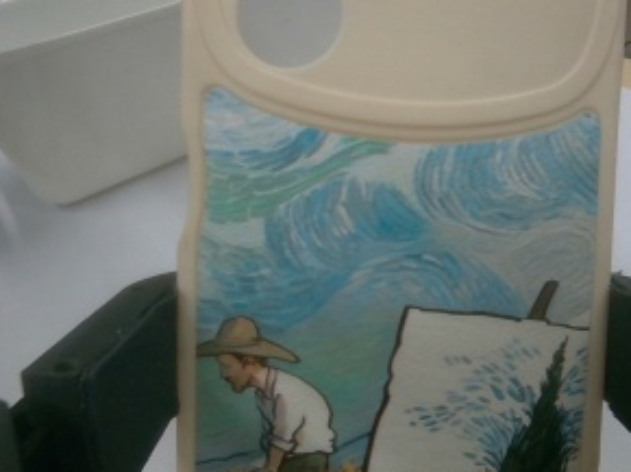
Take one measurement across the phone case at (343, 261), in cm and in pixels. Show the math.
Actual span ≈ 7.1 cm
Edges: (179, 261), (608, 261)
Span in the image = 608 − 179 = 429 px
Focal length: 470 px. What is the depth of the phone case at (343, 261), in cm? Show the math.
Distance = focal length × actual span / span in the image = 470 × 7.1 / 429 = 7.8 cm
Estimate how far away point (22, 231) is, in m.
0.28
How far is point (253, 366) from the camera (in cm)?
7.7
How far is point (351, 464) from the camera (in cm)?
7.8
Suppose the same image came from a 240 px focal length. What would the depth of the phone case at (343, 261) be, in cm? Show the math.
Distance = focal length × actual span / span in the image = 240 × 7.1 / 429 = 4.0 cm
